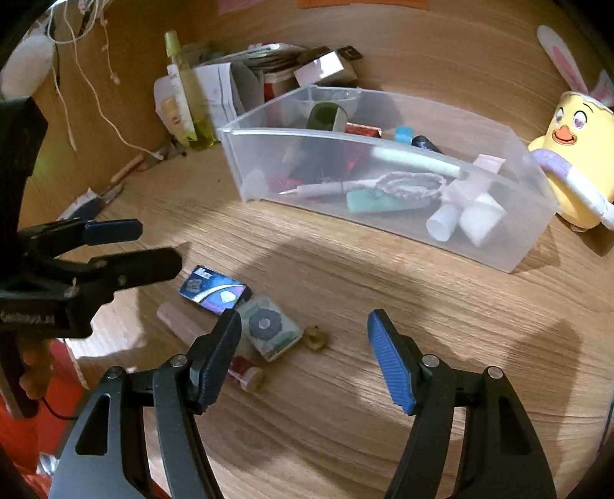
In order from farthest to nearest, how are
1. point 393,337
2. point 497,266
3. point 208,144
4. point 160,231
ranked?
point 208,144, point 160,231, point 497,266, point 393,337

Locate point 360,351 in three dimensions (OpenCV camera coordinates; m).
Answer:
(0.032, 0.054, 0.122)

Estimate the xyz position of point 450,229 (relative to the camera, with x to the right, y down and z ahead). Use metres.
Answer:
(0.103, -0.018, 0.142)

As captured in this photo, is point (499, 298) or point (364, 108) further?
point (364, 108)

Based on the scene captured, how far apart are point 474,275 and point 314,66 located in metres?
0.321

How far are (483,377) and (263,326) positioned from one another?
0.362ft

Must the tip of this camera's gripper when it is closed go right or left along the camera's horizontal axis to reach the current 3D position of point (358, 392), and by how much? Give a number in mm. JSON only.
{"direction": "right", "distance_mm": 28}

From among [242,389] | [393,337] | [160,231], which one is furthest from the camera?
[160,231]

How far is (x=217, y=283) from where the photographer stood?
0.154 meters

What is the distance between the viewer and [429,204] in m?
0.137

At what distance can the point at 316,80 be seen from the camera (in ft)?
0.873

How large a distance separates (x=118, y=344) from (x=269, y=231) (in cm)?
15.9

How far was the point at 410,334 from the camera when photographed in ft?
0.405

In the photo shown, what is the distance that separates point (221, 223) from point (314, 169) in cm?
10.0

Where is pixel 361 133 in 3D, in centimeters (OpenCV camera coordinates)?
(6.5, -13.5, 23.1)

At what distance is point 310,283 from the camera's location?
0.156m

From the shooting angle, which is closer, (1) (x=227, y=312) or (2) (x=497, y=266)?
(1) (x=227, y=312)

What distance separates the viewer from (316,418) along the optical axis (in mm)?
101

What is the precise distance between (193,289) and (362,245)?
125 millimetres

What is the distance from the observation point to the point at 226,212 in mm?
217

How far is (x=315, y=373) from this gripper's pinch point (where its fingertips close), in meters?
0.030

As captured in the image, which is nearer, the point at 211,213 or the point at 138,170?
the point at 211,213

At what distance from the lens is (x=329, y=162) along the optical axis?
151 millimetres

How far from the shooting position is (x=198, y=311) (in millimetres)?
150

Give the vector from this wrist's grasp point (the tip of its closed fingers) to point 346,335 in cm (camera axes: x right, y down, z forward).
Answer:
(2.4, 0.9, 0.0)

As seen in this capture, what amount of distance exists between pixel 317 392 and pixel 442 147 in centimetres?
28.3

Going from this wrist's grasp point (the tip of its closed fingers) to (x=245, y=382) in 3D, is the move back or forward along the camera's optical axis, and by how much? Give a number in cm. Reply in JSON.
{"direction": "back", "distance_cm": 2.4}
